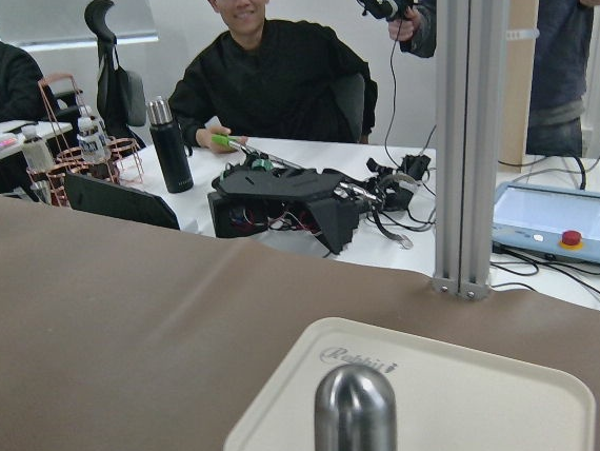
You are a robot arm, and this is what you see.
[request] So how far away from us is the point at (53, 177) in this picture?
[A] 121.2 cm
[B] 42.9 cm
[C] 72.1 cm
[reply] [A]
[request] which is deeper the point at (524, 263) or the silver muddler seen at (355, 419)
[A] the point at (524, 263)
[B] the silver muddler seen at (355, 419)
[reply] [A]
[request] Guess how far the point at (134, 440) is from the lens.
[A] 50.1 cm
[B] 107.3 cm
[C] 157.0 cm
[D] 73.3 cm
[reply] [A]
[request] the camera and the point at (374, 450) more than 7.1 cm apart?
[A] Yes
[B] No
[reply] [A]
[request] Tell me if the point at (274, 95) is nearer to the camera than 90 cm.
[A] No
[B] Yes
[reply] [A]
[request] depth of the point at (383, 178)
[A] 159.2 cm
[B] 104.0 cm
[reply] [B]
